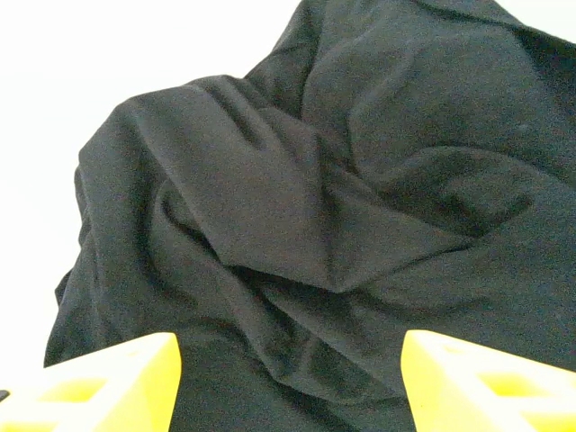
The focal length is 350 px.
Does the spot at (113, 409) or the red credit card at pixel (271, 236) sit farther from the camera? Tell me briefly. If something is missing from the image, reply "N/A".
N/A
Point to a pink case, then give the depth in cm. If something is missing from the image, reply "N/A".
N/A
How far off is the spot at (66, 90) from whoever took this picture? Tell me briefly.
It's 43cm away.
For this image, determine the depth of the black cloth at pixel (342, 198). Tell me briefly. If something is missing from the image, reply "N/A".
Looks like 21cm.
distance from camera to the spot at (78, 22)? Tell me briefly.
It's roughly 44cm from the lens.
